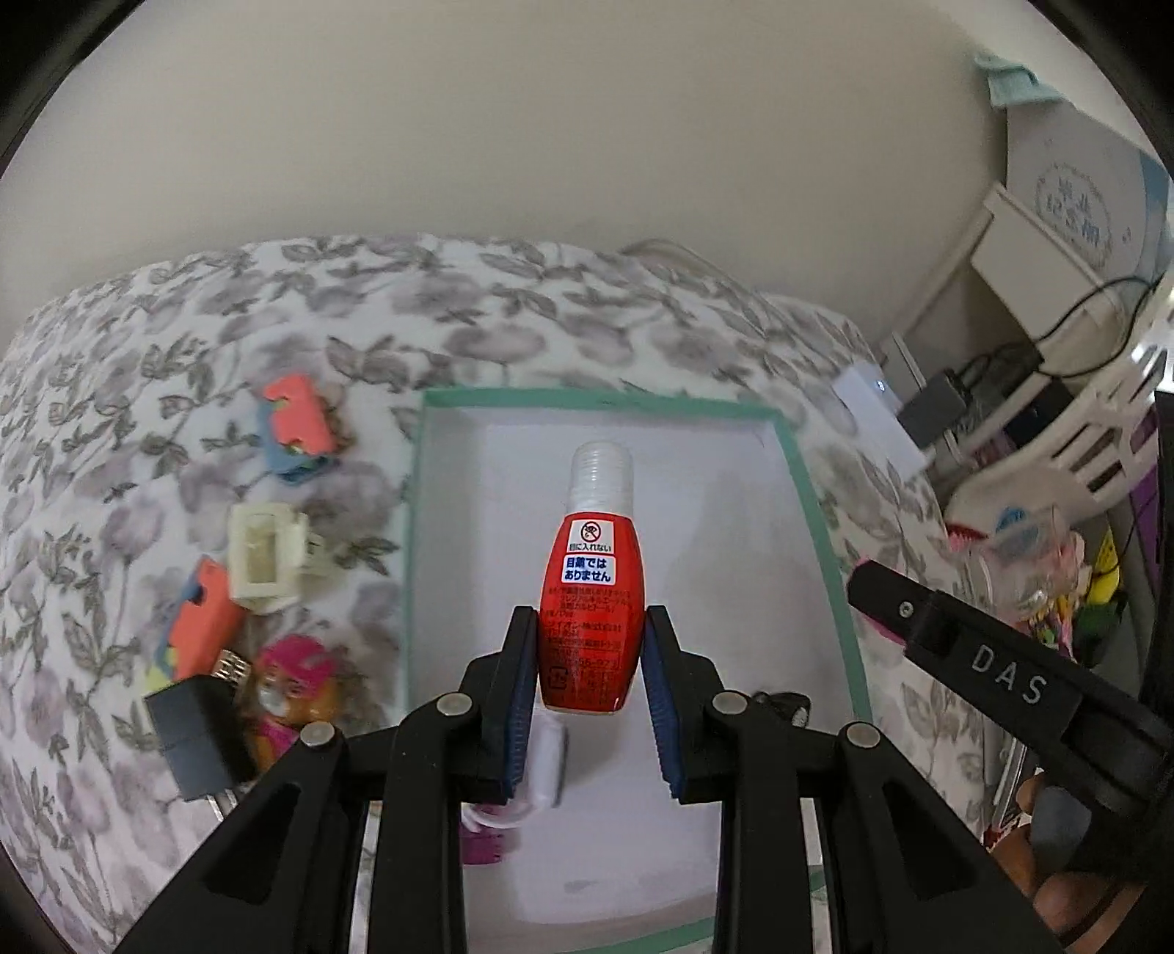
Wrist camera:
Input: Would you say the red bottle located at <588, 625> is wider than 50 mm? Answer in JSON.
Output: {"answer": false}
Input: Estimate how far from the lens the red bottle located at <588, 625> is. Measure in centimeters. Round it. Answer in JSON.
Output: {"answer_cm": 11}
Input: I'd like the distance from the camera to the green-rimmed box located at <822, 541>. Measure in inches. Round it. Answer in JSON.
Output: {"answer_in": 10}
